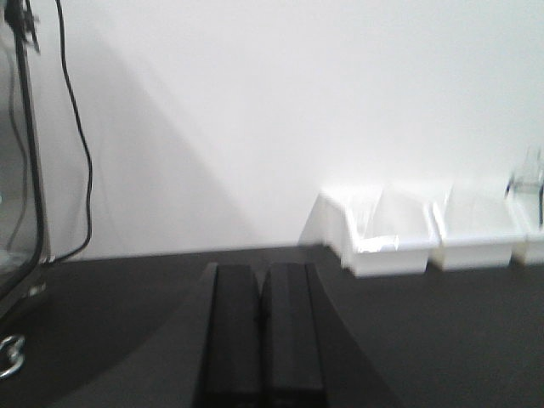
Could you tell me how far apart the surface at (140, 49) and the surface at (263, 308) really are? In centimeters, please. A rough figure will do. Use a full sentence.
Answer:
The distance of the surface at (140, 49) from the surface at (263, 308) is about 84 cm.
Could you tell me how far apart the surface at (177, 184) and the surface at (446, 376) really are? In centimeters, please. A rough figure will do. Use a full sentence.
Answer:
The distance of the surface at (177, 184) from the surface at (446, 376) is about 61 cm.
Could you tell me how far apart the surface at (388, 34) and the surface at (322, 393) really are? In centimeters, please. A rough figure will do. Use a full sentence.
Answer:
The distance of the surface at (388, 34) from the surface at (322, 393) is about 93 cm.
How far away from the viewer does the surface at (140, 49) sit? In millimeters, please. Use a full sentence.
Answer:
Relative to the camera, the surface at (140, 49) sits at a depth of 839 mm.
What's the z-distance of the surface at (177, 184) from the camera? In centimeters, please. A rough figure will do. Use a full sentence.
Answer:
The camera is separated from the surface at (177, 184) by 89 cm.
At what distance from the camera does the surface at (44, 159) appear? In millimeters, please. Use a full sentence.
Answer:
The camera sees the surface at (44, 159) at a depth of 847 mm.
